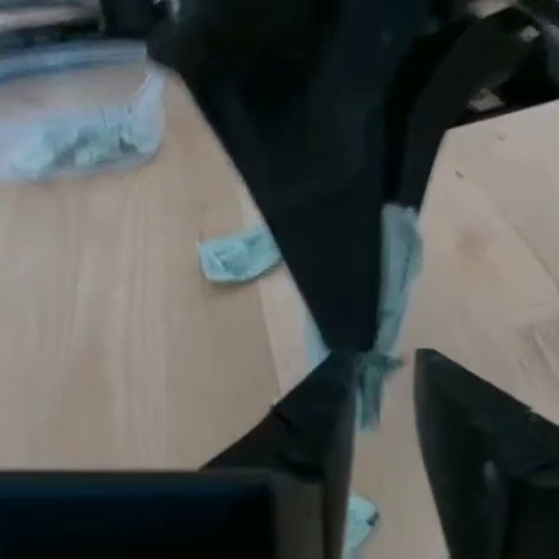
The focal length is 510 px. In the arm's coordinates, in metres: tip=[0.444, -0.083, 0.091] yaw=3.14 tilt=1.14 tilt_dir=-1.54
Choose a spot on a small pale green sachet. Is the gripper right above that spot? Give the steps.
Small pale green sachet: pixel (396, 280)
Going straight down, the gripper lands at: (384, 529)
Gap right in the picture ~ 0.005 m
Gap up in the picture ~ 0.019 m
Picture right, in the arm's axes = (cos(yaw), sin(yaw)) = (cos(3.14), sin(3.14)) = (-1.000, 0.002)
Picture up, in the arm's axes = (-sin(yaw), cos(yaw)) = (-0.002, -1.000)
Move = gap right * picture right + gap up * picture up = 0.005 * (-1.000, 0.002) + 0.019 * (-0.002, -1.000) = (-0.005, -0.019) m
Goal = tip + move = (0.444, -0.083) + (-0.005, -0.019) = (0.439, -0.102) m
Distance to move = sqrt((-0.005)**2 + (-0.019)**2) = 0.01965 m
Lined up (within 0.02 m)? 0.01965 < 0.02, so yes
